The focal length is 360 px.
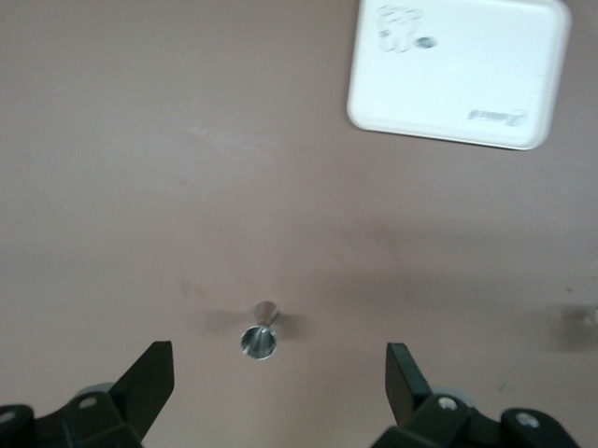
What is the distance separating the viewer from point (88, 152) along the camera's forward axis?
0.556m

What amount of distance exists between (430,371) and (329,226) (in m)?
0.303

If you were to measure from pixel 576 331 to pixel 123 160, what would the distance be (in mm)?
792

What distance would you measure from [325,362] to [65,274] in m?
0.448

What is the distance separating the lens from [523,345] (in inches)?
23.91

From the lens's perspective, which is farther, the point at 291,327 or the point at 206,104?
the point at 291,327

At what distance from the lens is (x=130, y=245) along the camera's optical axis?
1.890 feet

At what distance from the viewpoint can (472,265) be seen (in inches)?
23.16

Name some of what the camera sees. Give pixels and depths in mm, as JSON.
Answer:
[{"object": "jigger", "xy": [260, 335], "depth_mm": 485}]

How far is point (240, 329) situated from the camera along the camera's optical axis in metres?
0.597

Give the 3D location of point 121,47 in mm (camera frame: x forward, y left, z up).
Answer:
(538, 270, 271)

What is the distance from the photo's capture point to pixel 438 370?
0.610 metres

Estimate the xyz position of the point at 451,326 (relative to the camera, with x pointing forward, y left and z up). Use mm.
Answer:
(601, -250, -164)

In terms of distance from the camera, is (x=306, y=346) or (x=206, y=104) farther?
(x=306, y=346)

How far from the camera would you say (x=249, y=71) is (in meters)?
0.545

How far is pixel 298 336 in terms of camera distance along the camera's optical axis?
0.600 meters

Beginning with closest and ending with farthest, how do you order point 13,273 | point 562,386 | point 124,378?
1. point 124,378
2. point 13,273
3. point 562,386

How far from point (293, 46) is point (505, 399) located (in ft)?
2.233
